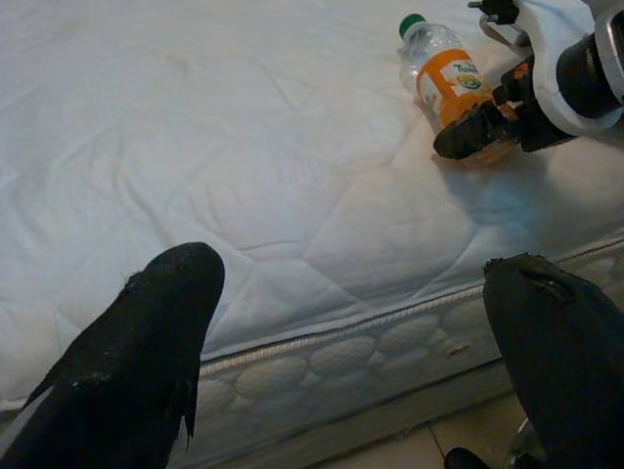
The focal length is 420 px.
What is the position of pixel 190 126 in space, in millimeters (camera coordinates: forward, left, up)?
(396, 113, 101)

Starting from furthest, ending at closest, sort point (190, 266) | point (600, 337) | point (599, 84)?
1. point (599, 84)
2. point (190, 266)
3. point (600, 337)

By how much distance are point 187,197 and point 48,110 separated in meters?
0.204

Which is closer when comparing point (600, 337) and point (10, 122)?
point (600, 337)

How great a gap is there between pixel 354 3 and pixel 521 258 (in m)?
0.527

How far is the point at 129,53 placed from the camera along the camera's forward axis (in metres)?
0.483

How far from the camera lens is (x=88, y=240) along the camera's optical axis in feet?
1.086

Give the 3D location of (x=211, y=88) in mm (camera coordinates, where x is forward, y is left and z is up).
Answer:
(431, 103, 149)

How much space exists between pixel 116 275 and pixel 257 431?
0.806ft

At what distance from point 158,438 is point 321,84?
0.404 metres

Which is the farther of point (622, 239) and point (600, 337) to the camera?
point (622, 239)

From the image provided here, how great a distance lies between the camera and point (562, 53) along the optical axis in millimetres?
245

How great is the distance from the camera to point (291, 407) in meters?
0.428

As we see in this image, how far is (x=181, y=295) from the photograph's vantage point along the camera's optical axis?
78mm

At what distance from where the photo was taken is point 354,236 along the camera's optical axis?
0.336m

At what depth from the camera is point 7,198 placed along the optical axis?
0.357 metres

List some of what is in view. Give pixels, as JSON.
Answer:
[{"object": "small clear plastic bottle", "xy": [442, 73]}]

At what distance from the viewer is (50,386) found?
0.057 m
